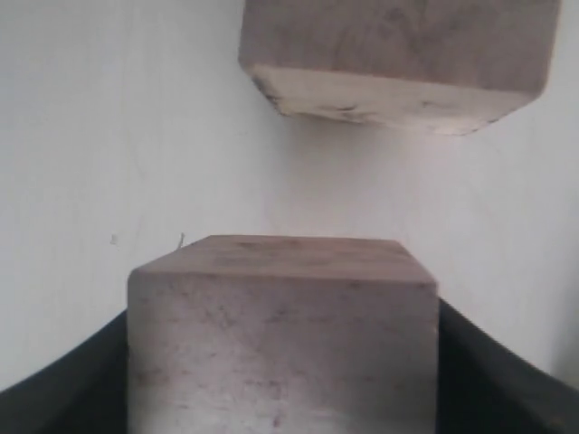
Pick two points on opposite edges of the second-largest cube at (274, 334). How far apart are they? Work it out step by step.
Actual size ≈ 5.9 cm
Opposite edges: (128, 334), (438, 334)
Size in pixels = 438 - 128 = 310 px
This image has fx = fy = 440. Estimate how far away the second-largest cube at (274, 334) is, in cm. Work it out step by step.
Distance from the camera = focal length · actual size / size in pixels = 440 · 5.9 / 310 = 8.4 cm
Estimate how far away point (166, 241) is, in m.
0.20
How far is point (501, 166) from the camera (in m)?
0.18
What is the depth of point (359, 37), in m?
0.11
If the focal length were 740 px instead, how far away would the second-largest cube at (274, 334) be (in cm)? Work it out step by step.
Distance from the camera = focal length · actual size / size in pixels = 740 · 5.9 / 310 = 14.1 cm
